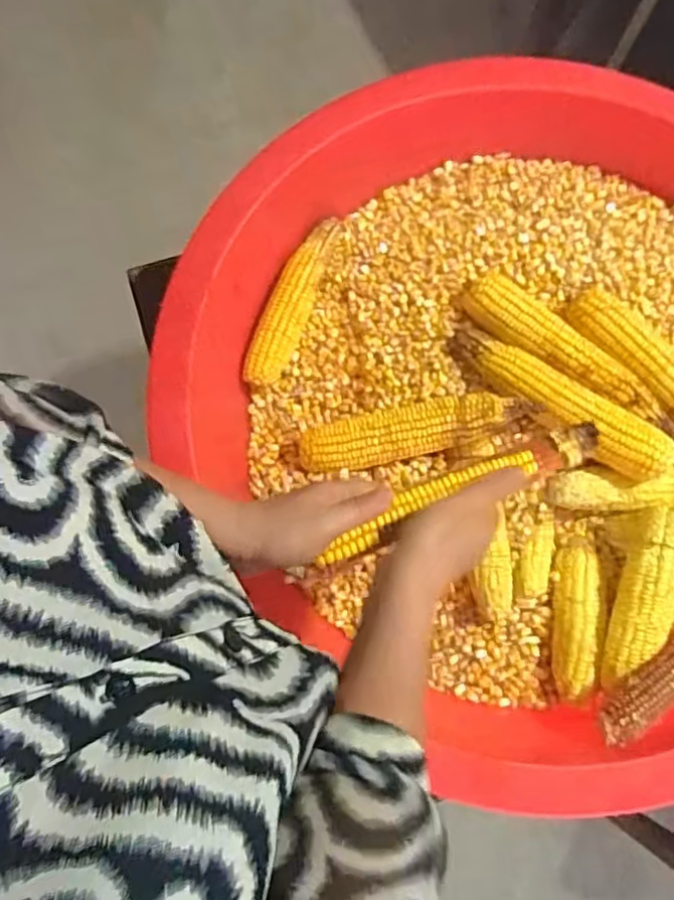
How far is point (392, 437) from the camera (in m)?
0.622
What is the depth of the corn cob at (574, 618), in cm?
61.4
